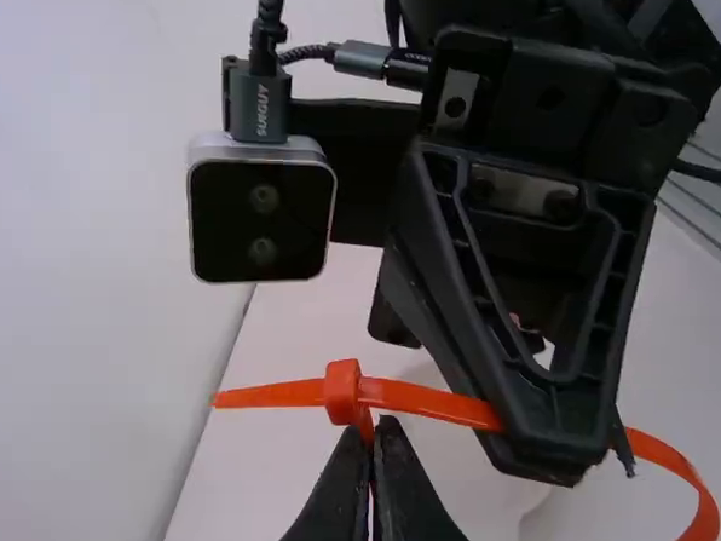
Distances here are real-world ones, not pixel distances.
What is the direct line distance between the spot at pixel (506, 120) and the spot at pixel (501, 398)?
80 millimeters.
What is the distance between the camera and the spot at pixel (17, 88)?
504 millimeters.
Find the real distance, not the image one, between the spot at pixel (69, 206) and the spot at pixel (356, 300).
404 millimeters.
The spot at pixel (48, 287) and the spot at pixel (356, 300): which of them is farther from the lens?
The spot at pixel (356, 300).
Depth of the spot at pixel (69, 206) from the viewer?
526 millimeters.
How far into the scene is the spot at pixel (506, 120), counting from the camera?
128 millimeters.
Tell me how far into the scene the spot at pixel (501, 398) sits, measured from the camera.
80 millimeters.
